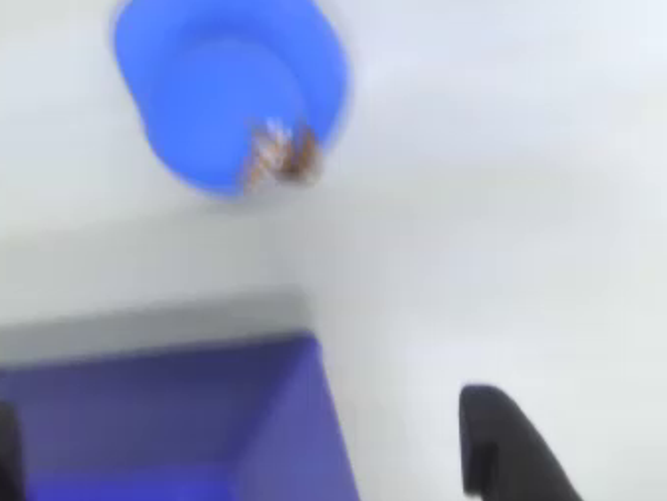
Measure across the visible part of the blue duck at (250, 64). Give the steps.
True span ≈ 7.6 cm
Edges: (137, 110), (336, 30)
Apparent span = √((336 − 137)² + (110 − 30)²) = 214 px
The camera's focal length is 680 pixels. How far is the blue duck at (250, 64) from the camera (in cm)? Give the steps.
Depth = focal length × true span / apparent span = 680 × 7.6 / 214 = 24.1 cm
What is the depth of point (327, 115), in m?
0.233
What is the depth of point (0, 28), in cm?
26.8
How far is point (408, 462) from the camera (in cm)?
25.1
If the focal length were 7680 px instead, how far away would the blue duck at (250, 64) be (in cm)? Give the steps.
Depth = focal length × true span / apparent span = 7680 × 7.6 / 214 = 272.7 cm
